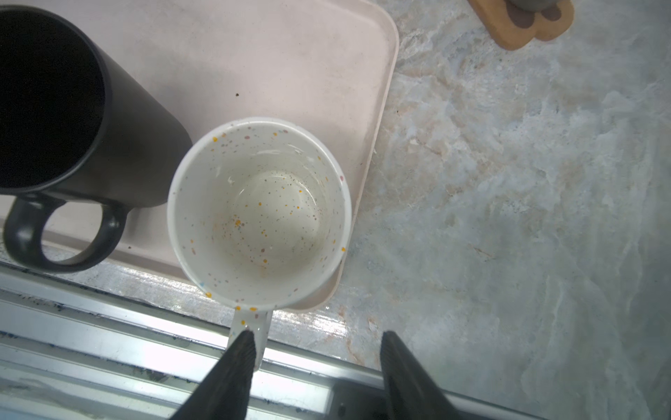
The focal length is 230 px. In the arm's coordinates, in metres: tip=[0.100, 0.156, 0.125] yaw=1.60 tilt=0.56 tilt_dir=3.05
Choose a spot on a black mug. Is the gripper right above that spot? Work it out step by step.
Black mug: pixel (138, 145)
Where the gripper would land: (305, 282)
Error right in the picture ≈ -0.096 m
Error up in the picture ≈ 0.089 m
Picture right, in the arm's axes = (cos(yaw), sin(yaw)) = (cos(1.60), sin(1.60)) = (-0.029, 1.000)
Picture up, in the arm's axes = (-sin(yaw), cos(yaw)) = (-1.000, -0.029)
Move = error right × picture right + error up × picture up = -0.096 × (-0.029, 1.000) + 0.089 × (-1.000, -0.029) = (-0.086, -0.099) m
Goal = tip + move = (0.100, 0.156) + (-0.086, -0.099) = (0.014, 0.057) m
Distance to move = √((-0.086)² + (-0.099)²) = 0.131 m
Lined up (within 0.02 m)? 0.131 ≥ 0.02, so no
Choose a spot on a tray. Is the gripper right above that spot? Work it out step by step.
Tray: pixel (290, 55)
Where the gripper would land: (305, 282)
Error right in the picture ≈ -0.013 m
Error up in the picture ≈ 0.194 m
Picture right, in the arm's axes = (cos(yaw), sin(yaw)) = (cos(1.60), sin(1.60)) = (-0.029, 1.000)
Picture up, in the arm's axes = (-sin(yaw), cos(yaw)) = (-1.000, -0.029)
Move = error right × picture right + error up × picture up = -0.013 × (-0.029, 1.000) + 0.194 × (-1.000, -0.029) = (-0.194, -0.019) m
Goal = tip + move = (0.100, 0.156) + (-0.194, -0.019) = (-0.094, 0.137) m
Distance to move = √((-0.194)² + (-0.019)²) = 0.195 m
Lined up (within 0.02 m)? 0.195 ≥ 0.02, so no
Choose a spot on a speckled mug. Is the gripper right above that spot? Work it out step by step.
Speckled mug: pixel (259, 214)
Where the gripper would land: (305, 282)
Error right in the picture ≈ -0.039 m
Error up in the picture ≈ 0.056 m
Picture right, in the arm's axes = (cos(yaw), sin(yaw)) = (cos(1.60), sin(1.60)) = (-0.029, 1.000)
Picture up, in the arm's axes = (-sin(yaw), cos(yaw)) = (-1.000, -0.029)
Move = error right × picture right + error up × picture up = -0.039 × (-0.029, 1.000) + 0.056 × (-1.000, -0.029) = (-0.055, -0.041) m
Goal = tip + move = (0.100, 0.156) + (-0.055, -0.041) = (0.045, 0.115) m
Distance to move = √((-0.055)² + (-0.041)²) = 0.069 m
Lined up (within 0.02 m)? 0.069 ≥ 0.02, so no
